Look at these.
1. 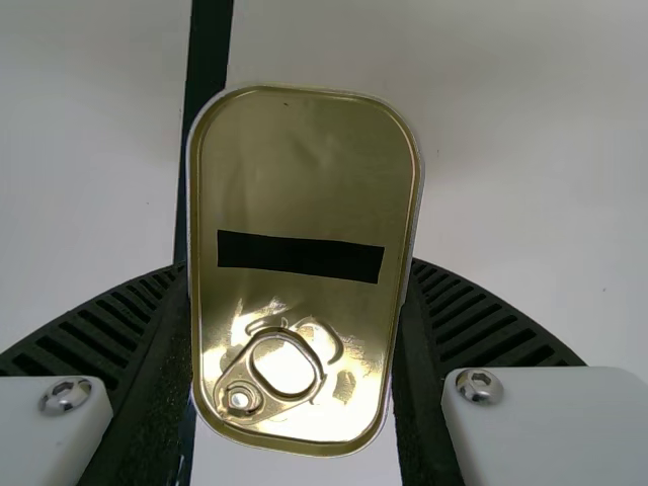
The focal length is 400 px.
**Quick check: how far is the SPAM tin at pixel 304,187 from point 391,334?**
~42 mm

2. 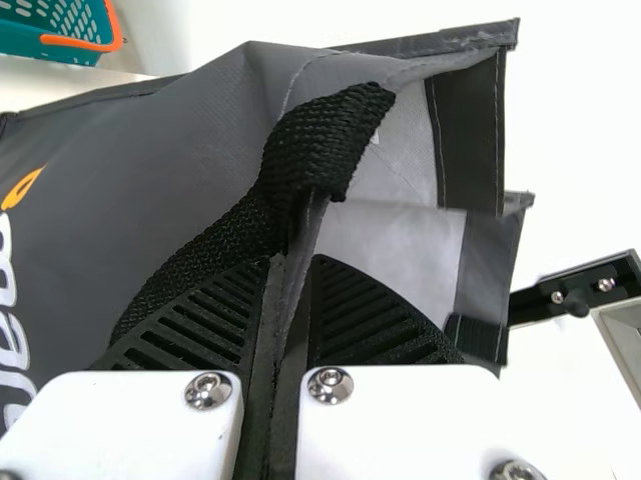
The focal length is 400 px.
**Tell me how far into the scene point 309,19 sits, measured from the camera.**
553 mm or so.

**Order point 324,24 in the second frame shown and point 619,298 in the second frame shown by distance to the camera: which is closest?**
Point 619,298 in the second frame shown, I think.

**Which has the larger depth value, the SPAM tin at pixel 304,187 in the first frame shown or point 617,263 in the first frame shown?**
I'd go with point 617,263 in the first frame shown.

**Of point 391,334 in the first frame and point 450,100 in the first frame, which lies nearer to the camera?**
Should be point 391,334 in the first frame.

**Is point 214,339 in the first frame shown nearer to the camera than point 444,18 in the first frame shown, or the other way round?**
The closer one is point 214,339 in the first frame shown.

